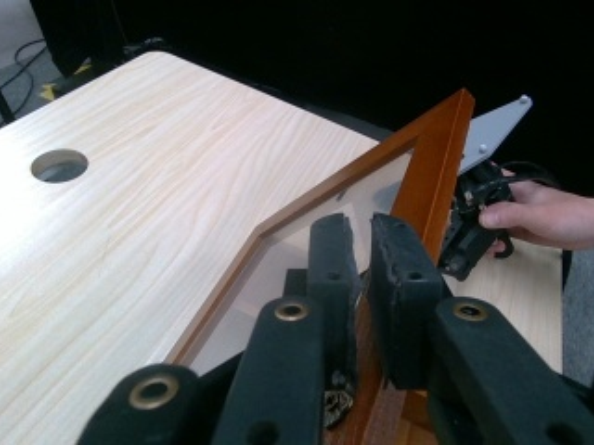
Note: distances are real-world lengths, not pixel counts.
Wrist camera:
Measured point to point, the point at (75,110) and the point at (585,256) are 66.9 inches apart.
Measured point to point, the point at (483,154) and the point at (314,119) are 10.8 inches apart.
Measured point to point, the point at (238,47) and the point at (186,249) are 26.8 inches apart.
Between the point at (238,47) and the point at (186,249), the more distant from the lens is the point at (238,47).
